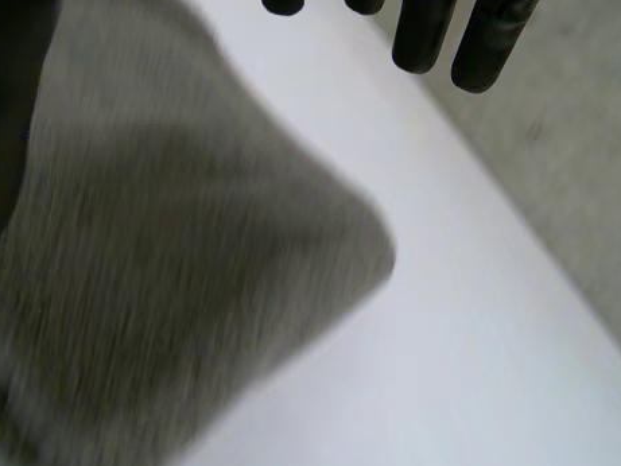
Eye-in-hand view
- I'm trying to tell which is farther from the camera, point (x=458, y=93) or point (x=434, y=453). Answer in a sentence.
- Point (x=458, y=93) is deeper.
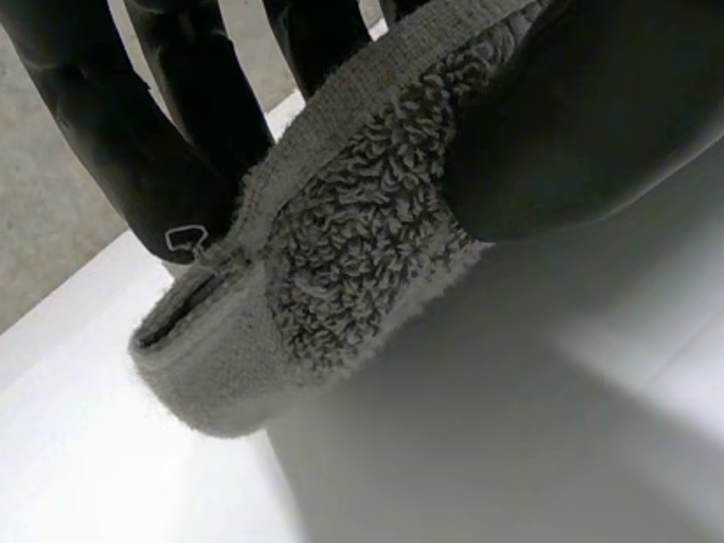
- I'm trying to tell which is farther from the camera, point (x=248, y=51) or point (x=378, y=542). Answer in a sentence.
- Point (x=248, y=51) is deeper.
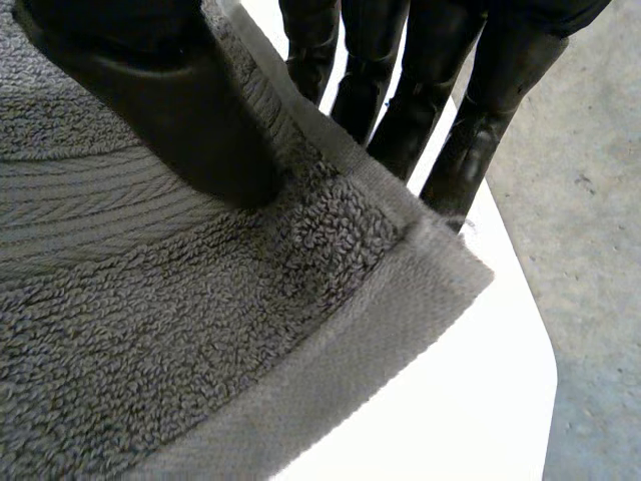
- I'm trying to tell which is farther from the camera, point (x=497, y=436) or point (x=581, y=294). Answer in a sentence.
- Point (x=581, y=294) is deeper.
